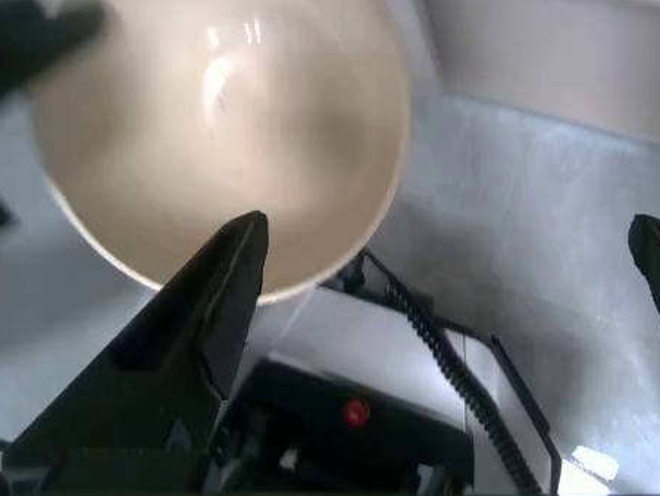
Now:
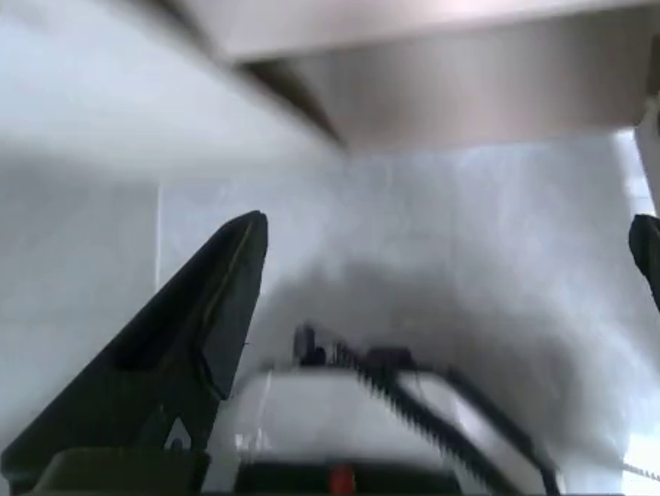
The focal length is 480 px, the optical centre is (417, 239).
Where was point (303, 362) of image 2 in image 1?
[345, 288]
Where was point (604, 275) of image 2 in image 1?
[643, 294]
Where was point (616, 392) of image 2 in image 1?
[615, 402]
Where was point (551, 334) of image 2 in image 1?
[574, 331]
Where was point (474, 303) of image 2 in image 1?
[509, 278]
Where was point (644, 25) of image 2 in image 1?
out of view
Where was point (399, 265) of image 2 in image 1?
[446, 217]
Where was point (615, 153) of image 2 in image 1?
out of view
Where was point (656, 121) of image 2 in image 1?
out of view
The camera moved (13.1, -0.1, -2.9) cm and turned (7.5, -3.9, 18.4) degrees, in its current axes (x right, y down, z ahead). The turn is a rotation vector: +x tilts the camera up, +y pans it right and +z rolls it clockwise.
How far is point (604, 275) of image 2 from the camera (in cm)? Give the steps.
Same point in image 1: (643, 294)
Lens distortion: small
Corrected for the turn = (643, 294) rotated by (-7.5, 3.9, -18.4) degrees = (704, 277)
Shift in x = 704 - 604 = 100 px
Pixels from centre = 704 - 417 = 287 px
Depth = (focal length * move right - pixels from centre * move ahead) / shift = (480 * 13.1 - 287 * (-2.9)) / 100 = (6288 - (-832.3)) / 100 = 7120.3 / 100 = 71.2 cm
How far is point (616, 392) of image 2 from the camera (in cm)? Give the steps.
Same point in image 1: (615, 402)
Lens distortion: small
Corrected for the turn = (615, 402) rotated by (-7.5, 3.9, -18.4) degrees = (720, 398)
Shift in x = 720 - 616 = 104 px
Pixels from centre = 720 - 417 = 303 px
Depth = (focal length * move right - pixels from centre * move ahead) / shift = (480 * 13.1 - 303 * (-2.9)) / 104 = (6288 - (-878.7)) / 104 = 7166.7 / 104 = 68.9 cm
